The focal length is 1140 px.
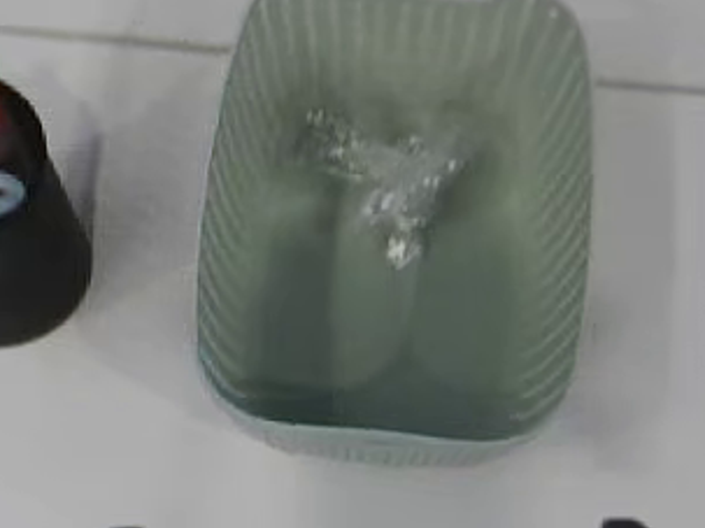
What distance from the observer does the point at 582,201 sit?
1.551ft

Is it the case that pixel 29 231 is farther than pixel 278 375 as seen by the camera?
No

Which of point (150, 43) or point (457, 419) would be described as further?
point (150, 43)

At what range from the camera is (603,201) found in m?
0.553

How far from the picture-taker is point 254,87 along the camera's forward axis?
0.502 metres

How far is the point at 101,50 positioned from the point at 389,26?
157mm

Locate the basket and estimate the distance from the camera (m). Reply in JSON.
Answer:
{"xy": [233, 268], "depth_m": 0.487}

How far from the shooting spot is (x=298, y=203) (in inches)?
21.63

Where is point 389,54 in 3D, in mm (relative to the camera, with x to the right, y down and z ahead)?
(17, -97, 535)

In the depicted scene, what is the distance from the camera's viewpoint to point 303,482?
50.2 cm

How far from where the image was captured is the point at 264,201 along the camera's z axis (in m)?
0.529

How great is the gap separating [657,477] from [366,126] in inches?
8.38

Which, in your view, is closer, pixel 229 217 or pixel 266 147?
pixel 229 217

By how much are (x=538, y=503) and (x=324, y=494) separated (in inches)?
3.72

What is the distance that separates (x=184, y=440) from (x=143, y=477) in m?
0.024

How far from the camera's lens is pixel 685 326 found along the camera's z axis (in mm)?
529

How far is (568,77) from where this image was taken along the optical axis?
496 mm

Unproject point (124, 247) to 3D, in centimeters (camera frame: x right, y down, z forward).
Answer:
(-10.8, -0.8, 54.4)
